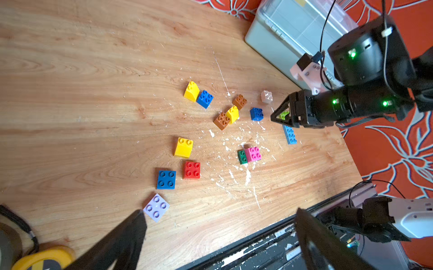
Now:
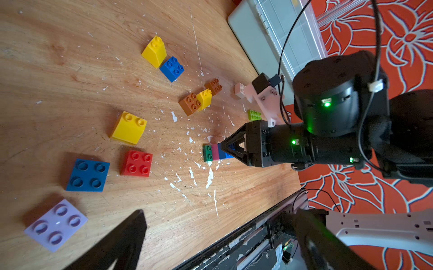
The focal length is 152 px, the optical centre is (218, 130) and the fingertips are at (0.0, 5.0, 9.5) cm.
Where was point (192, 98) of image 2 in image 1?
[223, 116]
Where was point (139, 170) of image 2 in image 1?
[193, 174]
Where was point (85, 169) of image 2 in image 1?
[164, 175]
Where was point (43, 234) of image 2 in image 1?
[151, 211]
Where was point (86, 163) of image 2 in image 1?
[164, 172]
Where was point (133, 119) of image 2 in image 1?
[185, 141]
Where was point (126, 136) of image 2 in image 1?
[182, 153]
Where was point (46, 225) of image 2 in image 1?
[151, 207]
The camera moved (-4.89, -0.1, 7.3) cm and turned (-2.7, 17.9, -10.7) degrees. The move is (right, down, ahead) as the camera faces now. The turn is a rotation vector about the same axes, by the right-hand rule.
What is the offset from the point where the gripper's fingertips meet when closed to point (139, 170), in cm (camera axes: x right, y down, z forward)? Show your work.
In image 1: (193, 174)
Lens distortion: small, but non-square pixels can throw off triangulation
Estimated depth ≈ 20.5 cm
Right of the camera ≈ -10.7 cm
Down from the camera ≈ 5.1 cm
Offset = (right, down, depth) - fingertips = (-10.7, 5.1, 20.5) - (0.0, 5.0, 9.5) = (-10.7, 0.1, 11.0) cm
Between the fingers? no
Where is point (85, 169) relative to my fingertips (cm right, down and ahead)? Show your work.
In image 1: (164, 175)
Lens distortion: small, but non-square pixels can throw off triangulation
Estimated depth ≈ 16.5 cm
Right of the camera ≈ -14.5 cm
Down from the camera ≈ 3.9 cm
Offset = (right, down, depth) - fingertips = (-14.5, 3.9, 16.5) - (0.0, 5.0, 9.5) = (-14.5, -1.1, 7.0) cm
Between the fingers? no
